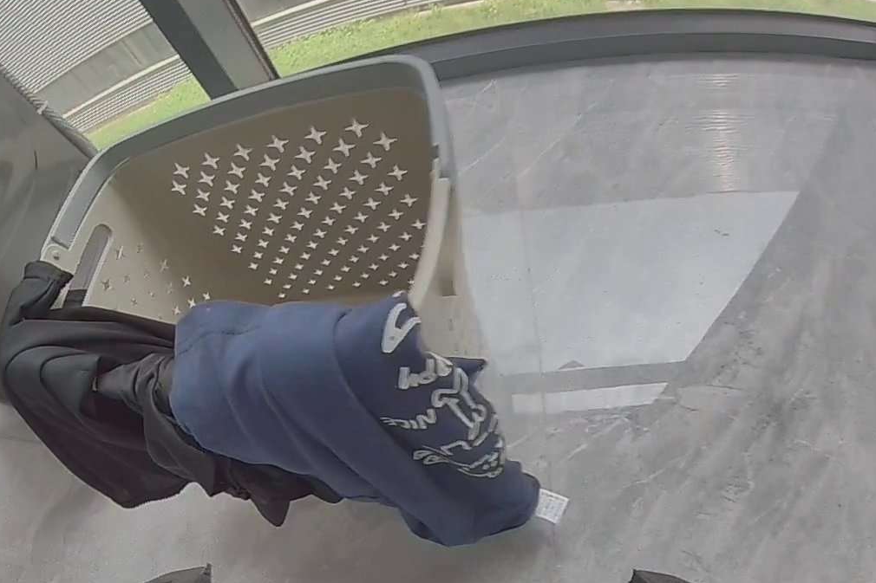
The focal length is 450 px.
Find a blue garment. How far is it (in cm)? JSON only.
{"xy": [335, 393], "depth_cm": 20.9}
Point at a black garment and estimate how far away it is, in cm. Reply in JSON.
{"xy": [87, 375], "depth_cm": 28.8}
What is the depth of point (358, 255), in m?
0.558
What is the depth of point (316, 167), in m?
0.417
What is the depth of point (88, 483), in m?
0.404
